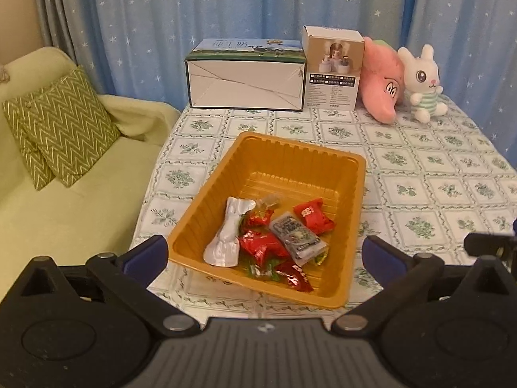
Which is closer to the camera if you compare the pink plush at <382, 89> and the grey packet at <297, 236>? grey packet
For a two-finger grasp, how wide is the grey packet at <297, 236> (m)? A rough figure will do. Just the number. 0.04
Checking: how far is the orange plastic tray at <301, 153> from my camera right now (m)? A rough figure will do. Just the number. 0.49
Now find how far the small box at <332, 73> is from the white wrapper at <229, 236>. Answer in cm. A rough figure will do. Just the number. 46
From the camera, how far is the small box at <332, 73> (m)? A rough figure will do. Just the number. 0.66
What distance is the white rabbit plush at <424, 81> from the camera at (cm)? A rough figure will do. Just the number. 63
